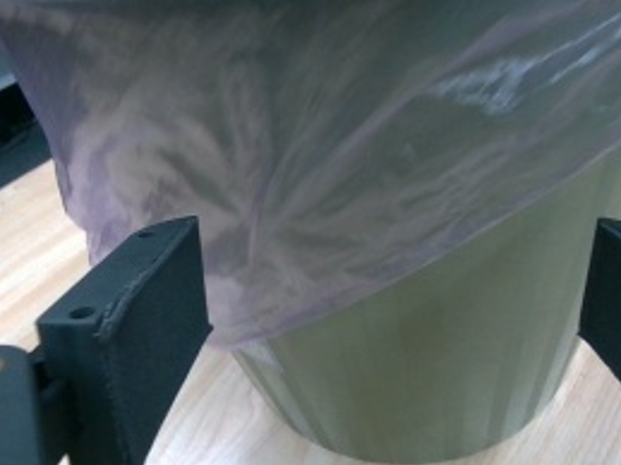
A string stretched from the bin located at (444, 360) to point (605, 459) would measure 9 cm.
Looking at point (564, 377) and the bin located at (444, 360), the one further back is point (564, 377).
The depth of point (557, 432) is 20 cm.
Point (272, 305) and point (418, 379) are 6 cm apart.
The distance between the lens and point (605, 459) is 19 cm.
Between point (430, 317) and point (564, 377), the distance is 11 cm.
